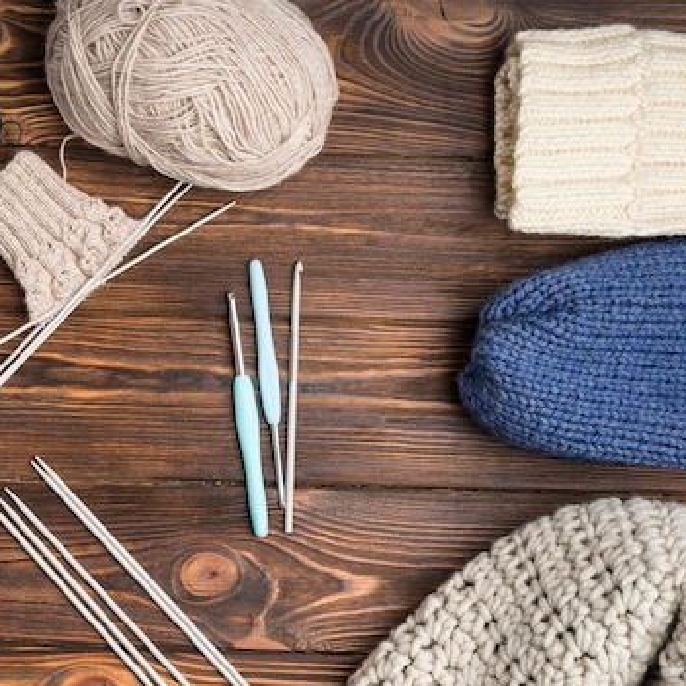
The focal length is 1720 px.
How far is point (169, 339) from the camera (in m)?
0.967
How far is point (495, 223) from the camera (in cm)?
97.1
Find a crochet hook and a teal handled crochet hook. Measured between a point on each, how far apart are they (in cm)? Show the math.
Crochet hook: pixel (294, 391), depth ≈ 95.9 cm
Teal handled crochet hook: pixel (266, 370), depth ≈ 95.7 cm
Difference across the image ≈ 1.9 cm
Depth difference = 95.9 - 95.7 = 0.2 cm
Total distance = √(difference across the image² + depth difference²) = √(1.9² + 0.2²) = 1.9 cm
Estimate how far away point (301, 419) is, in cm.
96.6
